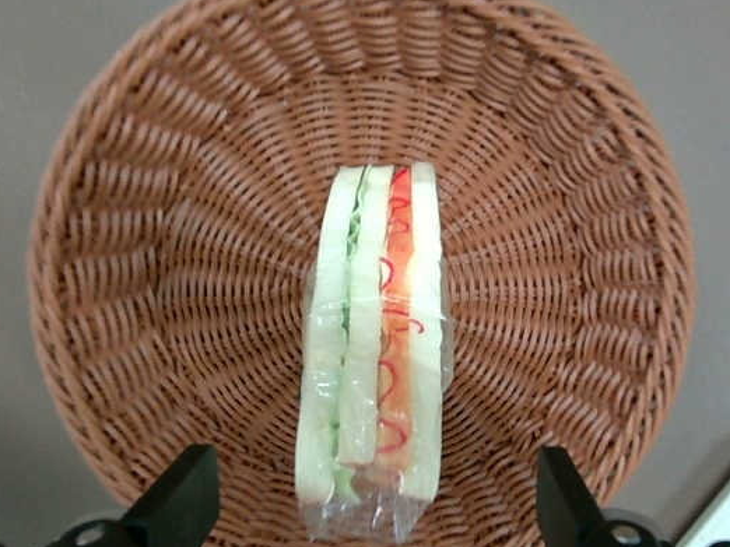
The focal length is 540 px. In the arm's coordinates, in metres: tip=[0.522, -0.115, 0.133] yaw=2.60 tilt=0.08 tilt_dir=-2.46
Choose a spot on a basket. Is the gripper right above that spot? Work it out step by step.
Basket: at (125, 190)
Where the gripper would land: (383, 438)
Offset right in the image ~ -0.122 m
Offset up in the image ~ 0.088 m
Image right, in the arm's axes = (cos(yaw), sin(yaw)) = (cos(2.60), sin(2.60)) = (-0.857, 0.516)
Image up, in the arm's axes = (-sin(yaw), cos(yaw)) = (-0.516, -0.857)
Move = offset right * image right + offset up * image up = -0.122 * (-0.857, 0.516) + 0.088 * (-0.516, -0.857) = (0.059, -0.138) m
New position = tip + move = (0.522, -0.115) + (0.059, -0.138) = (0.581, -0.253) m
Length of the move = sqrt(0.059**2 + (-0.138)**2) = 0.150 m
Lined up (within 0.02 m)? 0.150 >= 0.02, so no
